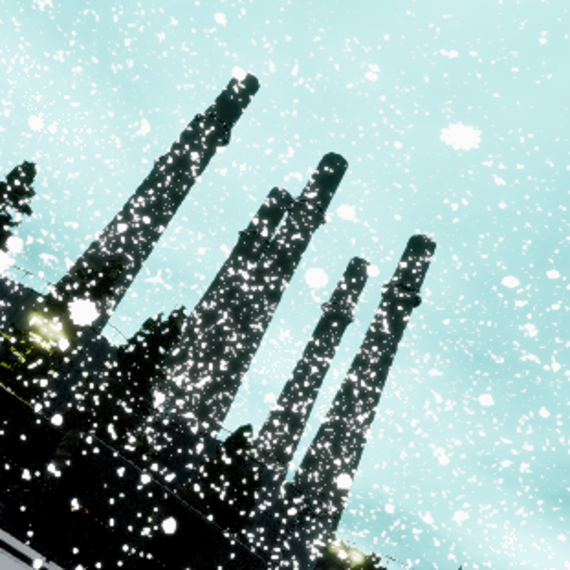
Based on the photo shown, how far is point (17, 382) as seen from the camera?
32.4 meters

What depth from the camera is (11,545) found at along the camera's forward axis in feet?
52.7

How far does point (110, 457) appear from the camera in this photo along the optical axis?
25375mm

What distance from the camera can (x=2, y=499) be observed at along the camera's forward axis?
26131mm

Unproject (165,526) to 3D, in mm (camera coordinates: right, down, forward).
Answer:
(-1017, 1976, 4805)

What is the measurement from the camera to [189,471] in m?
48.3

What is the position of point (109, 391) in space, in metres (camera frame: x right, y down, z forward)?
(-12.01, 7.12, 38.13)

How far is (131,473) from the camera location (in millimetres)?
25856

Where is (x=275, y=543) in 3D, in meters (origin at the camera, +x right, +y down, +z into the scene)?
(-1.27, 20.05, 47.39)

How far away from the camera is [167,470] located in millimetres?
48914

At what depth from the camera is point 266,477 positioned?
48.9 meters

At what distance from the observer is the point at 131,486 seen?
2575 centimetres

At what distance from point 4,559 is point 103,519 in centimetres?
1083
